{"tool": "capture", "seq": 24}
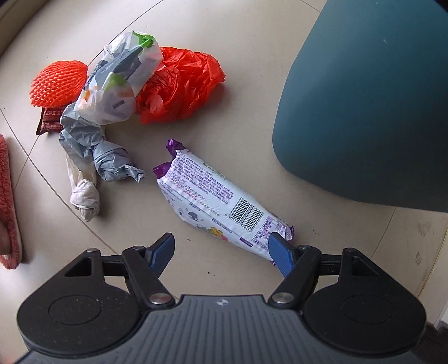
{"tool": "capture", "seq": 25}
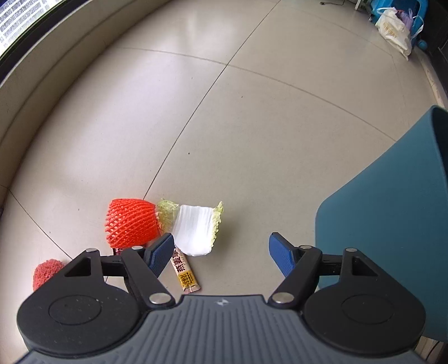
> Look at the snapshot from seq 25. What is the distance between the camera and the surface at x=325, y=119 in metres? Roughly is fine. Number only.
0.48
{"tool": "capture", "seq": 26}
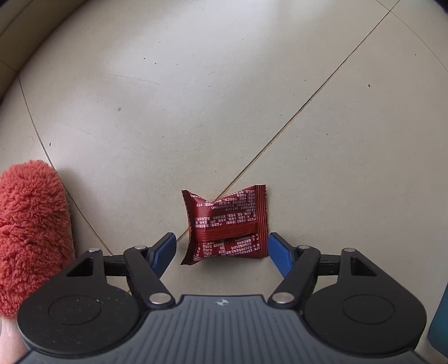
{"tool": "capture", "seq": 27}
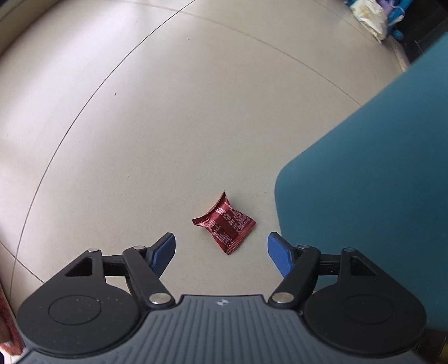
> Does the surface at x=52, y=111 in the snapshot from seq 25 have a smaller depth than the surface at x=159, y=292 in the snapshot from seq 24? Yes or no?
no
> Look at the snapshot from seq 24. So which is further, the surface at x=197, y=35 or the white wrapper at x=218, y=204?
surface at x=197, y=35
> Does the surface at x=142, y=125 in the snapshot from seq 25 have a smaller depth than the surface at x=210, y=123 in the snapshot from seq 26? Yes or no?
no
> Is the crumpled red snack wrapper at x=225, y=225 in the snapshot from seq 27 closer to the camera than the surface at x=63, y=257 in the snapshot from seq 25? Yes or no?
yes
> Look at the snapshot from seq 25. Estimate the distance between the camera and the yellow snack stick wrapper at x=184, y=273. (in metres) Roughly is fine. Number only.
0.35
